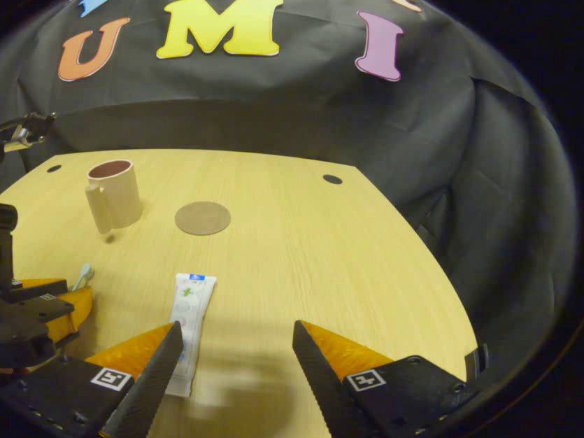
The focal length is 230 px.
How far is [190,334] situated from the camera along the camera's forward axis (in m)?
0.185

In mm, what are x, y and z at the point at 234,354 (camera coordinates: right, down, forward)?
(-50, 154, 189)

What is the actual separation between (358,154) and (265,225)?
51.6cm

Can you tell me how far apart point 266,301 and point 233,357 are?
0.290ft

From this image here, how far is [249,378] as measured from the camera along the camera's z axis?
0.557ft

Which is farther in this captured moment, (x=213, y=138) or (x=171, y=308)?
(x=213, y=138)

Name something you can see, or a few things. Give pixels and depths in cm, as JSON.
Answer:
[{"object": "table", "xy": [353, 286], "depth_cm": 30.7}, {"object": "white toothpaste tube", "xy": [192, 313], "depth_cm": 20.2}, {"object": "cup", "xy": [115, 194], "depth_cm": 26.9}]

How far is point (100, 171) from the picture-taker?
280 millimetres

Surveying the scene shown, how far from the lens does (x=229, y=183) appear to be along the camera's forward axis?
490 millimetres

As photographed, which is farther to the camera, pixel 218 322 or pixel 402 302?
pixel 402 302

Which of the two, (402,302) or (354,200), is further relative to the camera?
(354,200)

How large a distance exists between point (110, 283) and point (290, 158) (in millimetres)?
623

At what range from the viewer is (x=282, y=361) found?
195 millimetres

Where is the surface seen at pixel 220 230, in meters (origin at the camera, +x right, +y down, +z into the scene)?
(-0.112, 0.019, 0.350)

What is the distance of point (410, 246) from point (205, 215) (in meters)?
0.404

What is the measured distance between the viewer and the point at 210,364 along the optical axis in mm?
172

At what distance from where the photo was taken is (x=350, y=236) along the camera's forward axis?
40.7 cm

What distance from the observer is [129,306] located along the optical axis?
0.646 feet
